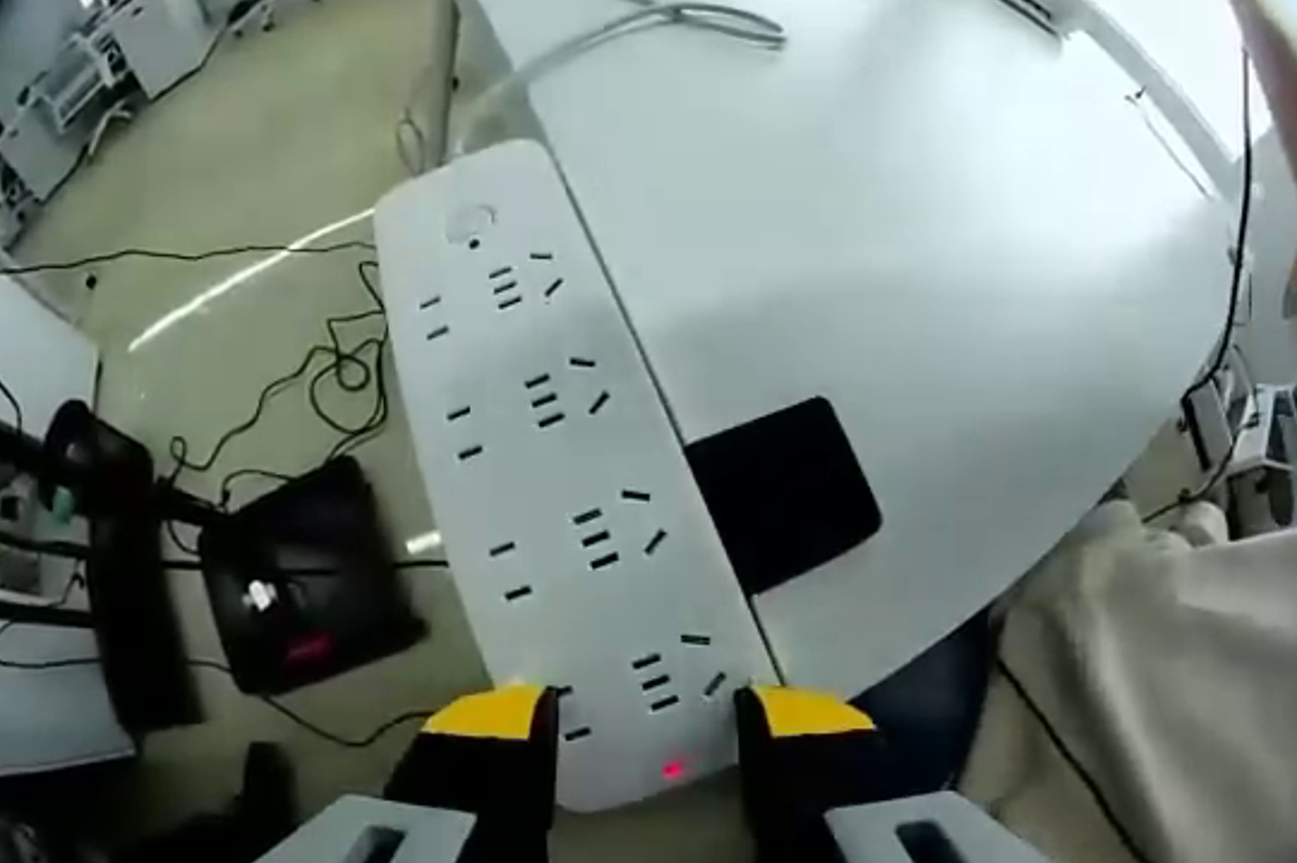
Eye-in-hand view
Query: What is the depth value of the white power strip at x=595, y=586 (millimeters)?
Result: 129
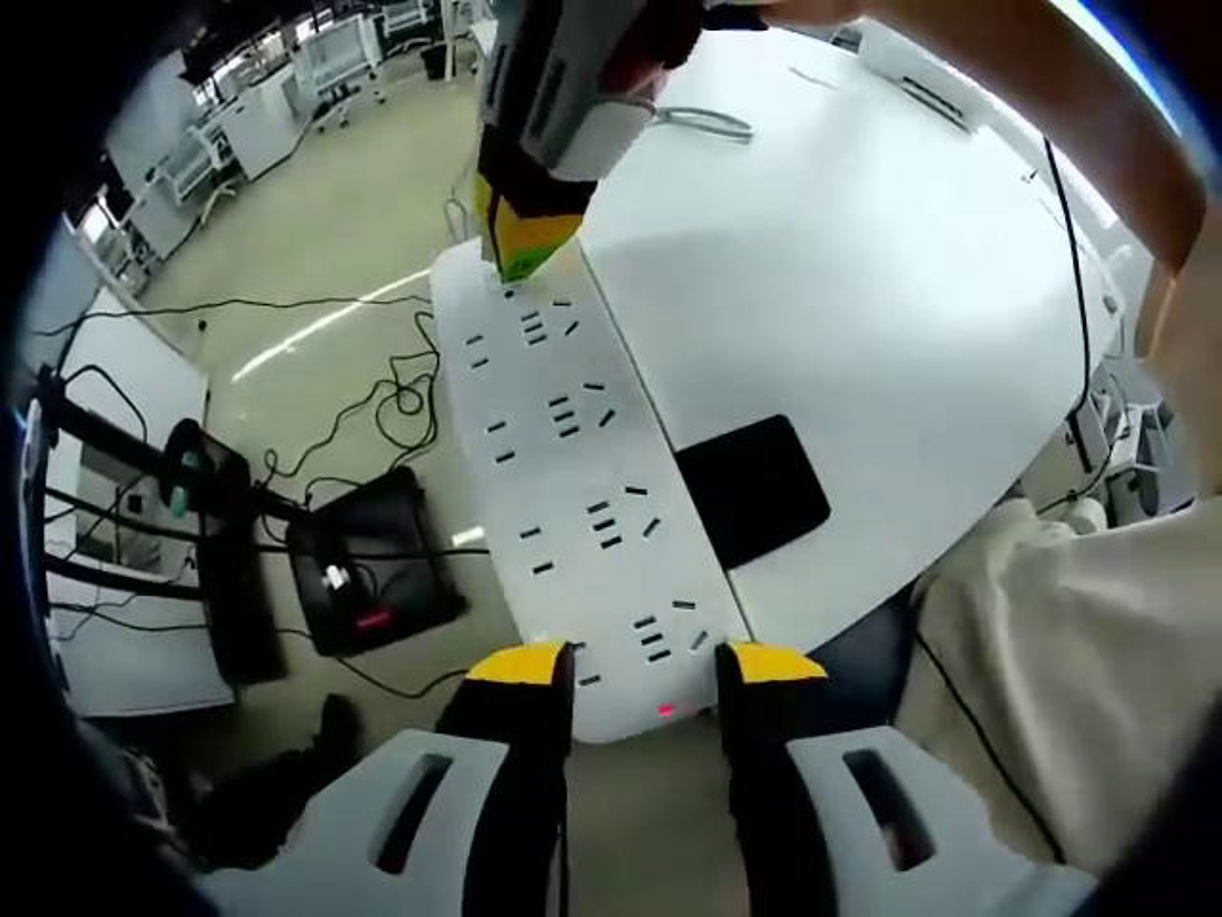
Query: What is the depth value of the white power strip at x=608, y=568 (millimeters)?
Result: 130
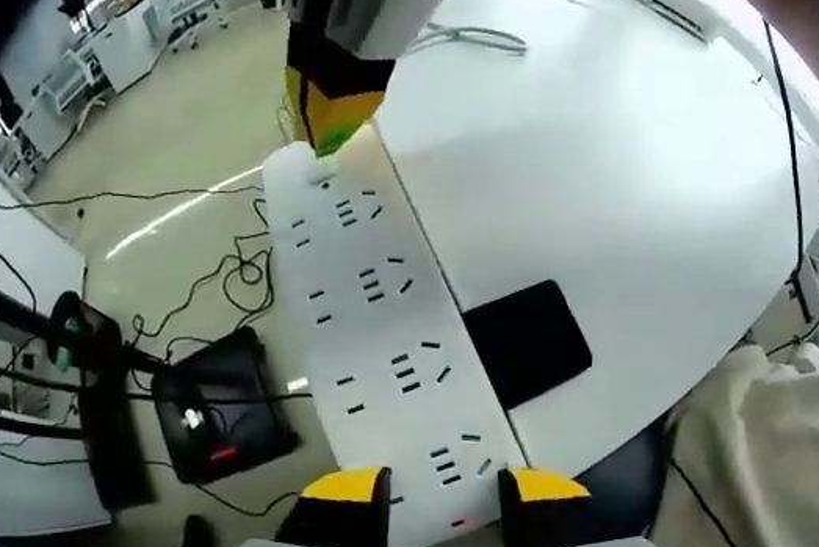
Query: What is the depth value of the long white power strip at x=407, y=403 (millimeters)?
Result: 130
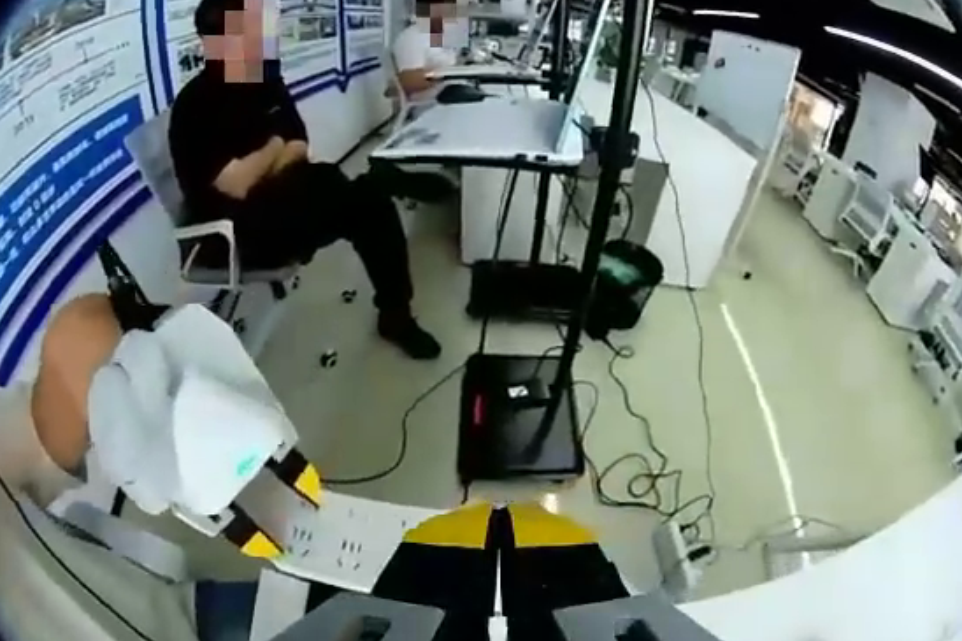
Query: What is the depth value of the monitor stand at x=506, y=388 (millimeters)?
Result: 1162
